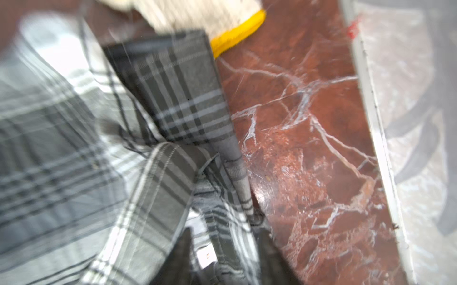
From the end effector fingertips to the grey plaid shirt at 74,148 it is 12.9 cm.
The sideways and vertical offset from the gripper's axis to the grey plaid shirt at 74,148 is 11.7 cm to the left and 2.9 cm up.
